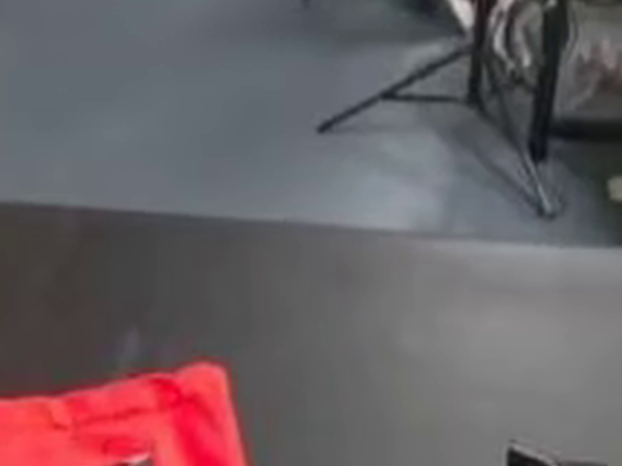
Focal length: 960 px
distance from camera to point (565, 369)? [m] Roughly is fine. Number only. 0.3
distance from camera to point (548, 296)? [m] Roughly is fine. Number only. 0.4
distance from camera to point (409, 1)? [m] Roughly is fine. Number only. 3.2
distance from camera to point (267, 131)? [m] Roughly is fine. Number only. 2.3
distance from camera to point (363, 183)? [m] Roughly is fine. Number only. 2.1
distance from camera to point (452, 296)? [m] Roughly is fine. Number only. 0.4
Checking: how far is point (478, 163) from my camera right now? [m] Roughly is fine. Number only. 2.2
